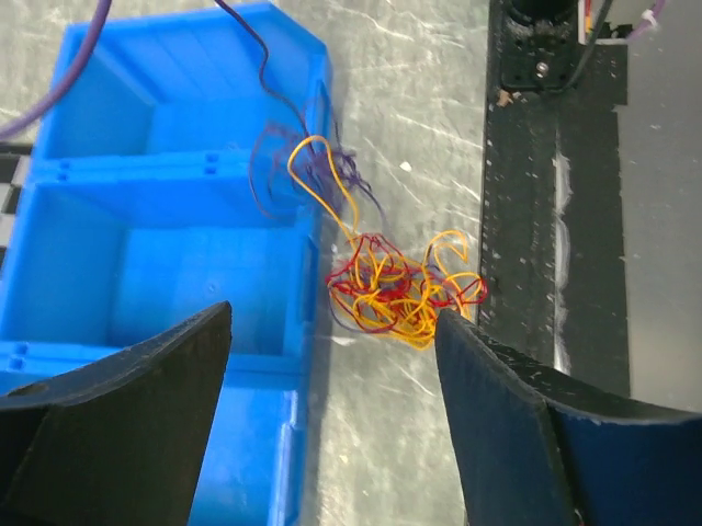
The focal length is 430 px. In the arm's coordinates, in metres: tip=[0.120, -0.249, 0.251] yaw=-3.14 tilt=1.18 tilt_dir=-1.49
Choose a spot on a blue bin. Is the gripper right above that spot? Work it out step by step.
Blue bin: pixel (143, 229)
Going straight down, the gripper lands at: (396, 364)
Error right in the picture ~ -0.265 m
Error up in the picture ~ 0.139 m
Picture right, in the arm's axes = (cos(yaw), sin(yaw)) = (cos(-3.14), sin(-3.14)) = (-1.000, -0.002)
Picture up, in the arm's axes = (-sin(yaw), cos(yaw)) = (0.002, -1.000)
Move = error right * picture right + error up * picture up = -0.265 * (-1.000, -0.002) + 0.139 * (0.002, -1.000) = (0.265, -0.138) m
Target = tip + move = (0.120, -0.249) + (0.265, -0.138) = (0.385, -0.387) m
Distance to move = sqrt(0.265**2 + (-0.138)**2) = 0.299 m
Lined up (within 0.02 m)? 0.299 >= 0.02, so no
